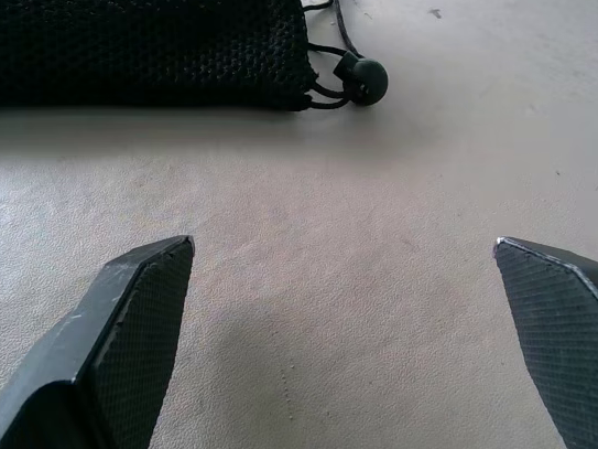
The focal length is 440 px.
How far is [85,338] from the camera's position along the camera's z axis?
2.40 inches

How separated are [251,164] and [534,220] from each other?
9.9cm

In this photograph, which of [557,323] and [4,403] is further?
[557,323]

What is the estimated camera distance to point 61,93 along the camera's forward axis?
14.0 centimetres

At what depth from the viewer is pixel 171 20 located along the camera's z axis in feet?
0.479

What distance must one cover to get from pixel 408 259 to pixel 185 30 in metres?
0.106

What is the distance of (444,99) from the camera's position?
17.7cm

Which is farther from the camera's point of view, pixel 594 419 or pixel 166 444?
pixel 166 444

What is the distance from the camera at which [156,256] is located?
0.082 metres

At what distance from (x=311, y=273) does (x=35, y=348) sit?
0.077 m

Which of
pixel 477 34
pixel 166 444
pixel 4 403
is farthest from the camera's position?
pixel 477 34

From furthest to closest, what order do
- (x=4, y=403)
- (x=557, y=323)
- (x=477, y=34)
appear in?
(x=477, y=34) > (x=557, y=323) > (x=4, y=403)

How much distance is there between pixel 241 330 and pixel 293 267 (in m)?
0.024

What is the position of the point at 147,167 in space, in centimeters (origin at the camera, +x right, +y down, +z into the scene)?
(-4.7, -1.8, 13.6)

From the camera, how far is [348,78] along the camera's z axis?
156 mm

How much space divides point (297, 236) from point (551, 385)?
3.00 inches

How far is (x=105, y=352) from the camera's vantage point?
2.37 inches

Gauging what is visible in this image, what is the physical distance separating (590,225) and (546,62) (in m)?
0.094

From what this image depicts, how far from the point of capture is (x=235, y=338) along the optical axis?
113 mm

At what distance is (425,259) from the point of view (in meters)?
0.135

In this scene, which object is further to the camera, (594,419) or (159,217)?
(159,217)

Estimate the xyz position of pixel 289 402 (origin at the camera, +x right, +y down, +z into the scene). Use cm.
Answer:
(-0.2, 4.4, 10.7)

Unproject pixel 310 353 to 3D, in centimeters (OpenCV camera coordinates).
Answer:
(0.3, 3.4, 11.4)
